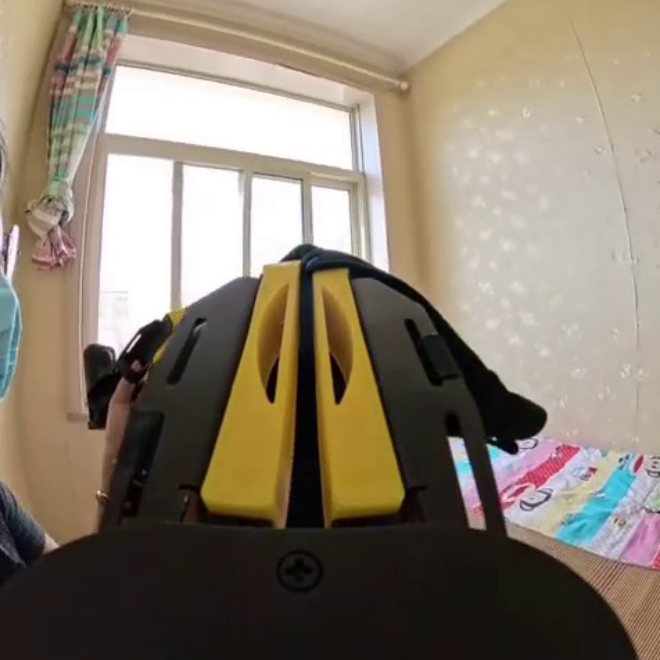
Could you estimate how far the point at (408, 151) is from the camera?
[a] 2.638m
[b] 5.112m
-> a
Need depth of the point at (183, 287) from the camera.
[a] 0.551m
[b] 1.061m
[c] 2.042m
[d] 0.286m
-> c
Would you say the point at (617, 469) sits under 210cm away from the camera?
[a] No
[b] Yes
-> b
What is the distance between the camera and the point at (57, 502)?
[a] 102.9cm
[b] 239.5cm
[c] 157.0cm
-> c
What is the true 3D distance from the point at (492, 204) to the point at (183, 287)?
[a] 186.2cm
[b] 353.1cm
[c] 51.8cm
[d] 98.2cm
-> a
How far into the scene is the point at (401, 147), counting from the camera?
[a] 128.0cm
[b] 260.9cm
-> b
